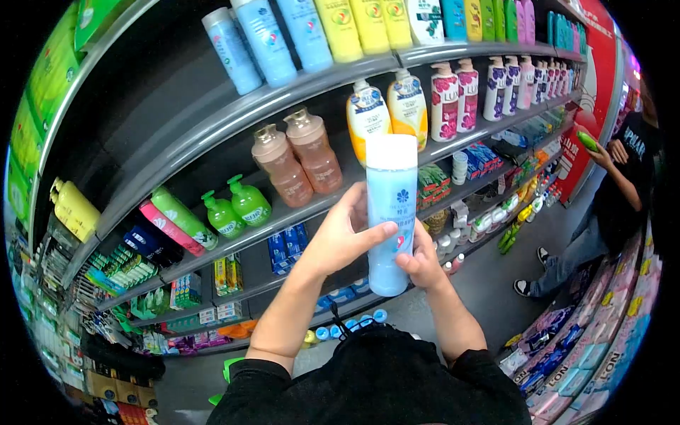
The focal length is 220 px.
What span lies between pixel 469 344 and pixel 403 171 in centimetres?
33.8

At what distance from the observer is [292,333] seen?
0.957 ft

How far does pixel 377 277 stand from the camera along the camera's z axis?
27.8 cm

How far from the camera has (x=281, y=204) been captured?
0.630 m

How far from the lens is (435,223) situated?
93.5cm

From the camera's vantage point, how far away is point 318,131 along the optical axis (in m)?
0.442

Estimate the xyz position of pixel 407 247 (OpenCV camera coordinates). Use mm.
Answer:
(87, 52, 254)

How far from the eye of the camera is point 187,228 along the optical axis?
0.471 m

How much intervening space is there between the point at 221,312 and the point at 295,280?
1018mm

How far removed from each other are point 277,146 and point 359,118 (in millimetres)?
184

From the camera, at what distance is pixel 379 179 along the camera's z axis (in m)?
0.232

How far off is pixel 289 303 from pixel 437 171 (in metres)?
0.722

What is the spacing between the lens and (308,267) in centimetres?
25.9

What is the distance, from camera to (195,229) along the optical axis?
49.3cm

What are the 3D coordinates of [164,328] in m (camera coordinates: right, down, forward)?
(-1.117, 0.797, 0.902)

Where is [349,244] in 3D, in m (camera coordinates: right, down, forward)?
(0.014, 0.043, 0.239)
